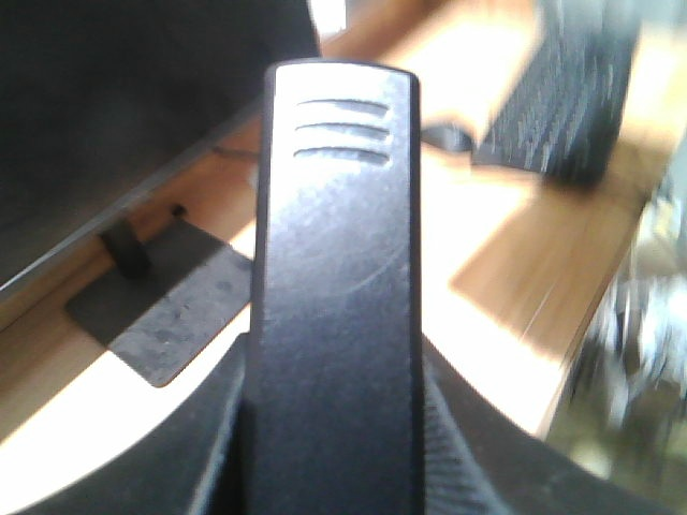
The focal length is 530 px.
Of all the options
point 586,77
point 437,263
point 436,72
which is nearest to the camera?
point 437,263

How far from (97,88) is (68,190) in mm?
82

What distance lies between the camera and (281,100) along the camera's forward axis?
0.334ft

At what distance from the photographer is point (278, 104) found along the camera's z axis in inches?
4.00

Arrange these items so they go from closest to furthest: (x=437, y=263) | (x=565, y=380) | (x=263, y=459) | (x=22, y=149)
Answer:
(x=263, y=459)
(x=22, y=149)
(x=565, y=380)
(x=437, y=263)

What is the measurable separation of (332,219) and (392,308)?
1.9 cm

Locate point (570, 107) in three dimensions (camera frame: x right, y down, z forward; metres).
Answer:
(0.287, -0.152, 0.633)

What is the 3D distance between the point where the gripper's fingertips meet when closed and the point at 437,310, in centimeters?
41.3

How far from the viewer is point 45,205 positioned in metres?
0.411

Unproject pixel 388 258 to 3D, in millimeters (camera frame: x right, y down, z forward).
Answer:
(10, 4, 92)

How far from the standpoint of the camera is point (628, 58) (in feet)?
2.229

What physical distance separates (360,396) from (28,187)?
0.392 metres

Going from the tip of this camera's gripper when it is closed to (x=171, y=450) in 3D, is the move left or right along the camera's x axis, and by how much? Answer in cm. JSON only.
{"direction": "left", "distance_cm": 2.0}

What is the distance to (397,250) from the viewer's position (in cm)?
9.2

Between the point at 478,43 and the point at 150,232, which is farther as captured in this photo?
the point at 478,43

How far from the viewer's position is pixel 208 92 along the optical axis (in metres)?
0.498

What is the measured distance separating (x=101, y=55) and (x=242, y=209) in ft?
1.000

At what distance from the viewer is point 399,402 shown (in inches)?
3.36

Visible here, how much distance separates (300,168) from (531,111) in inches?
24.30

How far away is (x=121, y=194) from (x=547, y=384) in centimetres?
39.5

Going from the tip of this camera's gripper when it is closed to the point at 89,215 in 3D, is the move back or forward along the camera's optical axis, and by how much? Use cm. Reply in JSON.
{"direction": "forward", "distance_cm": 32.2}

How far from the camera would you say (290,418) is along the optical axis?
8.0cm

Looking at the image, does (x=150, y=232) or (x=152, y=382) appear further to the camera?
(x=150, y=232)

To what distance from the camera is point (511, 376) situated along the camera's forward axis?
0.460 m

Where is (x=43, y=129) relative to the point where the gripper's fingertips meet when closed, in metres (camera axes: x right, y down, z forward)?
(-0.206, -0.108, 0.272)

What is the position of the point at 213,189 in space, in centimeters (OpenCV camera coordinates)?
(-15.6, -6.4, 72.9)
